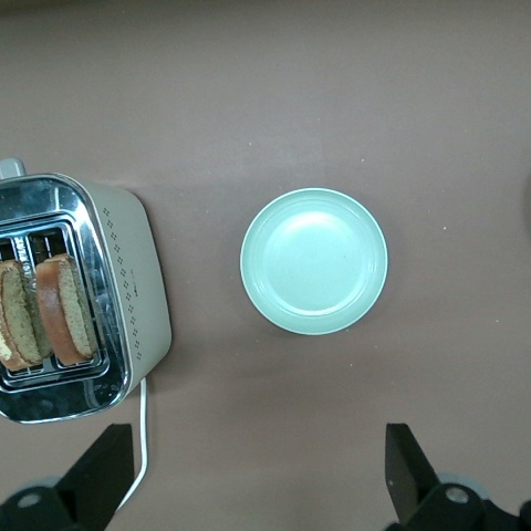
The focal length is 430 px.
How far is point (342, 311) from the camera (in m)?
0.596
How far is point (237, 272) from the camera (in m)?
0.603
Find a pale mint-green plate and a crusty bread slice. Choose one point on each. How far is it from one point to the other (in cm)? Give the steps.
Pale mint-green plate: at (314, 251), depth ≈ 59.2 cm
Crusty bread slice: at (59, 287), depth ≈ 38.4 cm
Difference in the image plane ≈ 24.6 cm
Depth difference = 59.2 − 38.4 = 20.8 cm
Total distance = √(difference in the image plane² + depth difference²) = √(24.6² + 20.8²) = 32.2 cm
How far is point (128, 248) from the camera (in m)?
0.490
